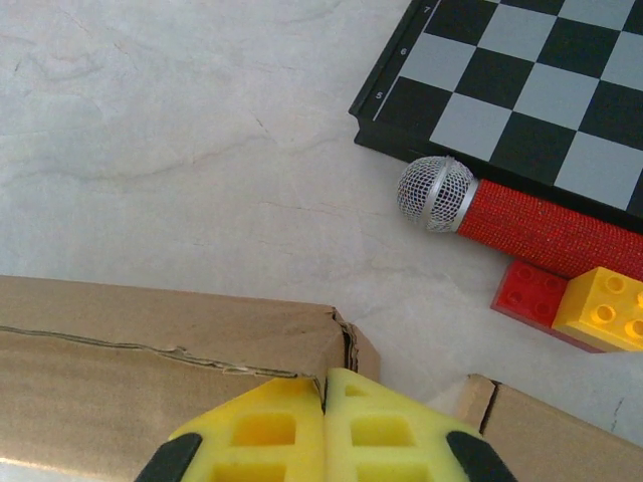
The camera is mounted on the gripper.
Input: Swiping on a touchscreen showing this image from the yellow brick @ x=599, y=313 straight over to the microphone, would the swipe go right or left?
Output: left
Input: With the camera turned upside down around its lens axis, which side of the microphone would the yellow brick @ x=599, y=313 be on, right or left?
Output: left
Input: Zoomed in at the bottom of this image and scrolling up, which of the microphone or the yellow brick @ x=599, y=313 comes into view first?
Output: the yellow brick
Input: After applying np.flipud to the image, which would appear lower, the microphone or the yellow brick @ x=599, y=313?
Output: the microphone
